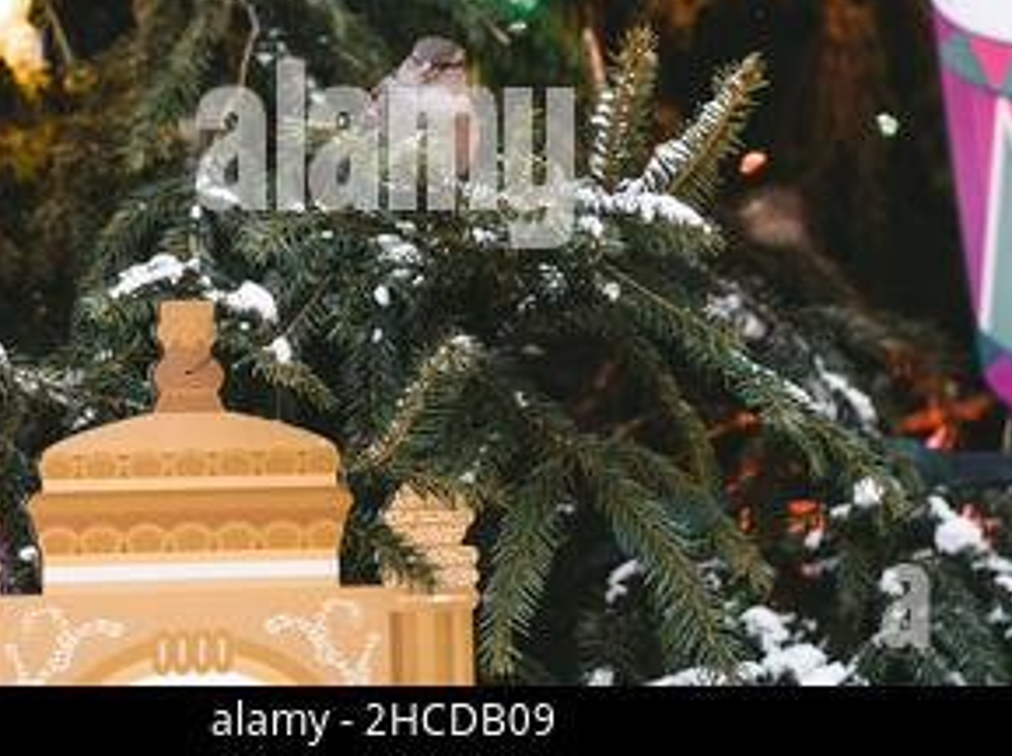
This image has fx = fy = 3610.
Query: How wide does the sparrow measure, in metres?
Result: About 0.07 meters.
